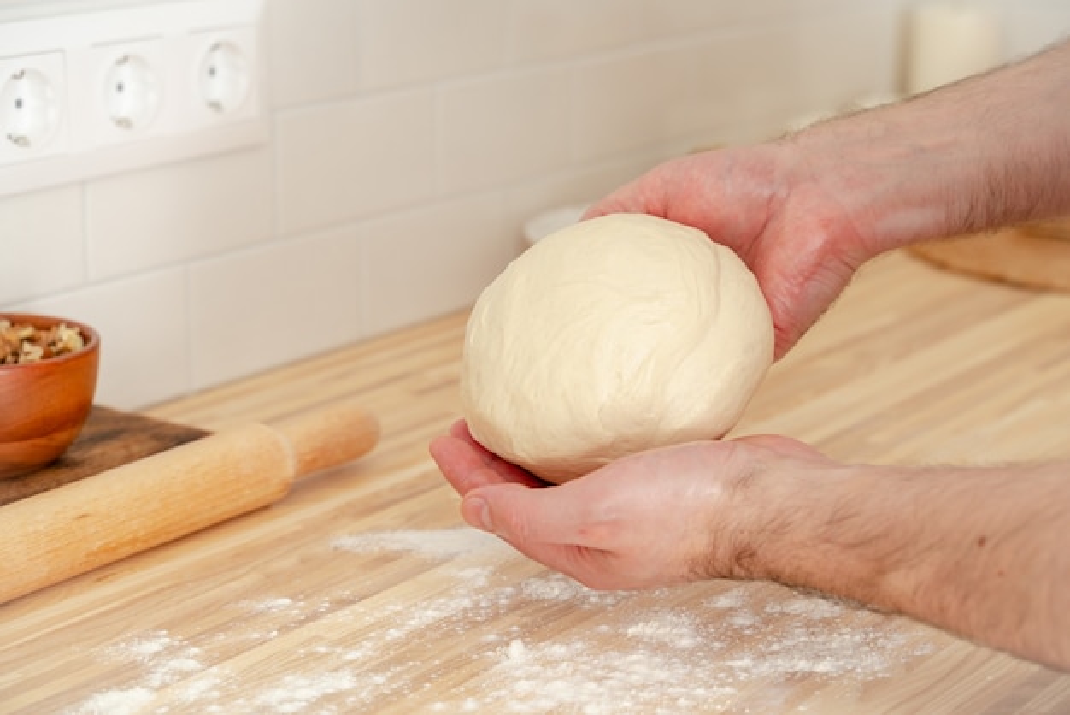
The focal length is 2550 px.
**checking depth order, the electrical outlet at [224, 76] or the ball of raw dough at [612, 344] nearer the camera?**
the ball of raw dough

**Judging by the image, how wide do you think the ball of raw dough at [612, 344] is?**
0.18 metres

